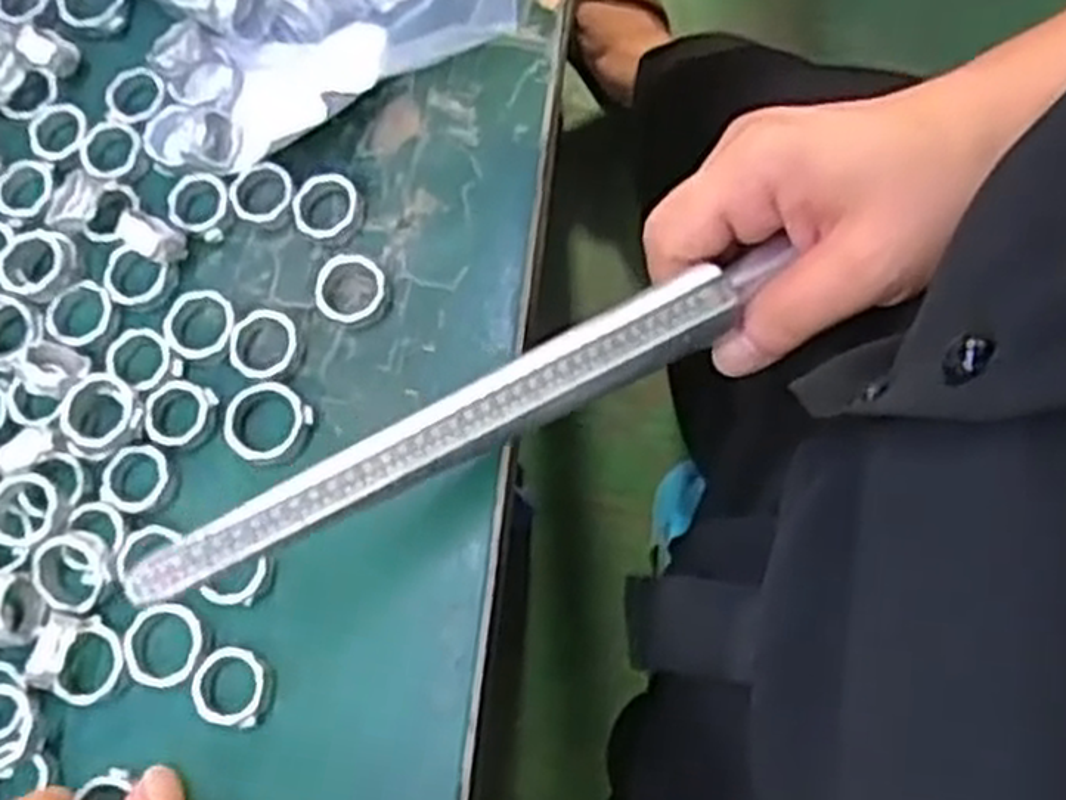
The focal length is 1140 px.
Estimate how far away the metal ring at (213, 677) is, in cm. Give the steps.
Opposite edges: (189, 689), (272, 688)
Real size ≈ 2.3 cm
Apparent size = √((272 − 189)² + (689 − 688)²) = 83 px
Distance from the camera = focal length × real size ÷ apparent size = 1140 × 2.3 ÷ 83 = 31.6 cm
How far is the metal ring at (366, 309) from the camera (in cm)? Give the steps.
Opposite edges: (314, 290), (386, 290)
Real size ≈ 2.2 cm
Apparent size = 386 − 314 = 72 px
Distance from the camera = focal length × real size ÷ apparent size = 1140 × 2.2 ÷ 72 = 34.8 cm
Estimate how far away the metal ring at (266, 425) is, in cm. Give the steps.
Opposite edges: (222, 420), (315, 420)
Real size ≈ 2.8 cm
Apparent size = 315 − 222 = 93 px
Distance from the camera = focal length × real size ÷ apparent size = 1140 × 2.8 ÷ 93 = 34.3 cm
